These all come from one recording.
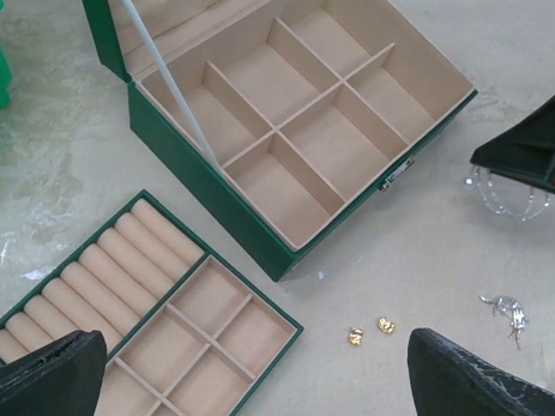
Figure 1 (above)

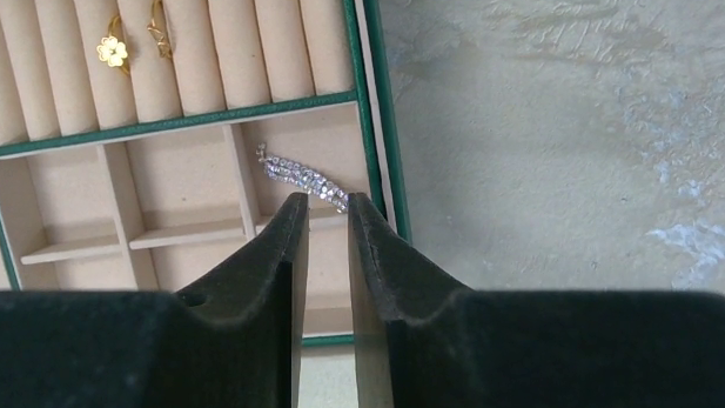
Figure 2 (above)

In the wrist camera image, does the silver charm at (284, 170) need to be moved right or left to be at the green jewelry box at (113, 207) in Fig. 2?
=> left
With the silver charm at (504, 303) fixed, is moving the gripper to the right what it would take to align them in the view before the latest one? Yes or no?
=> yes
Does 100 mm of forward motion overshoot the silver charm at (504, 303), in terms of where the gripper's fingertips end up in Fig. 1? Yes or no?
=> no
